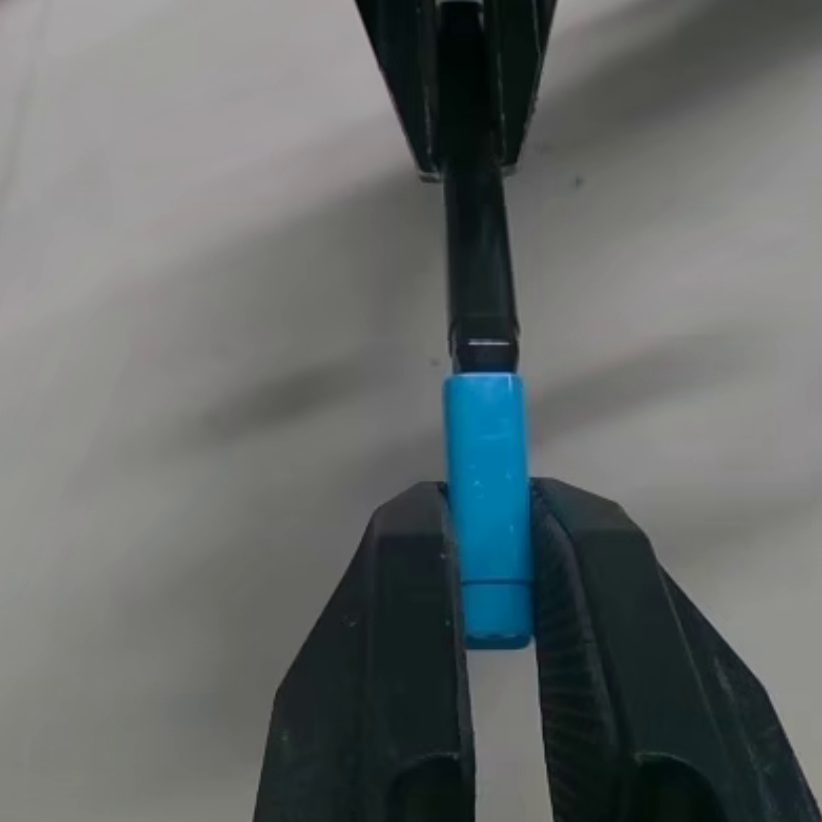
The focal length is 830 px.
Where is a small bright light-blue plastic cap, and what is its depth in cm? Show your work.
Position in the image: (488, 501)
Endpoints: (484, 372), (494, 647)
Size in pixels = √((494 − 484)² + (647 − 372)²) = 275 px
Real size ≈ 3.2 cm
Distance = focal length × real size / size in pixels = 830 × 3.2 / 275 = 9.7 cm
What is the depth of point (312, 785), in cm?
6.1
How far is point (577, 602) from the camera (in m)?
0.073
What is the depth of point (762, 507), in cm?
15.5
